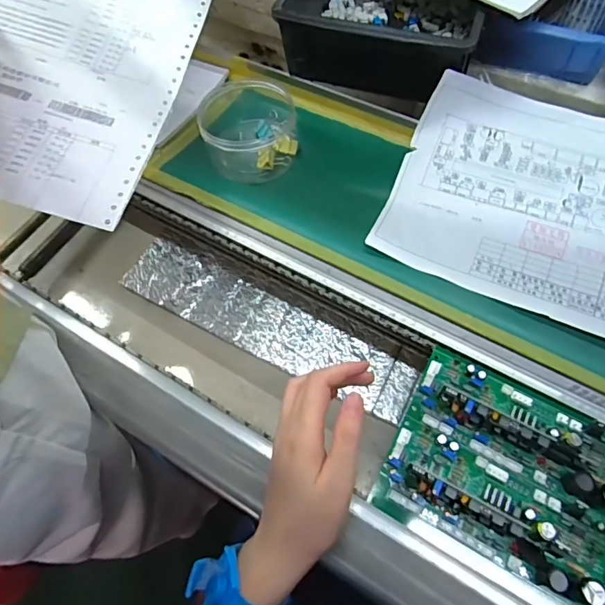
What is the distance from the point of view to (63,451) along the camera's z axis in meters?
0.39

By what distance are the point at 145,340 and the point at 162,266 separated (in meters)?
0.09

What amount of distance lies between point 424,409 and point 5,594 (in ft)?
3.38

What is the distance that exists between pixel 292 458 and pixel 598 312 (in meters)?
0.28

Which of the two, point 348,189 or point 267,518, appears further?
point 348,189

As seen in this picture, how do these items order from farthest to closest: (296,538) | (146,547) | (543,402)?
(146,547) → (543,402) → (296,538)

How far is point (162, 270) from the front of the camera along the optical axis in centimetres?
56.0

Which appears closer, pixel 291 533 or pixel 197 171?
pixel 291 533

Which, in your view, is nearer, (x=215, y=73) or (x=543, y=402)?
(x=543, y=402)

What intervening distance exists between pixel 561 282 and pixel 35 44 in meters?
0.51

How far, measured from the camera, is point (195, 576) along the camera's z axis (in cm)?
30.1

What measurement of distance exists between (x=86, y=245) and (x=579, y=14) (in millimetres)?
631

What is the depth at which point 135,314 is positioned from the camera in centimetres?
53.6

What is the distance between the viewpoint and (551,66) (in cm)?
43.9

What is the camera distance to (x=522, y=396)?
14.35 inches

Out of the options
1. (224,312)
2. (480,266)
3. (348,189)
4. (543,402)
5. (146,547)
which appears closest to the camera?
(543,402)

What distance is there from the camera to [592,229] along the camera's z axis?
1.280 feet

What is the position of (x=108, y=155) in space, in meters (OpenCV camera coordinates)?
(-0.157, -0.121, 0.374)

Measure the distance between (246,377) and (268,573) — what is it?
231 mm

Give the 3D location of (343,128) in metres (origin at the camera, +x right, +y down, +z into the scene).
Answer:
(0.047, -0.196, 0.495)

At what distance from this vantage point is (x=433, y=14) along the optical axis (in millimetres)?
498

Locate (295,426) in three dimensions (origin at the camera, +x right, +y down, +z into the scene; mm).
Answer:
(-3, 78, 309)

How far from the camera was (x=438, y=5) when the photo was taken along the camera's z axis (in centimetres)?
49.8
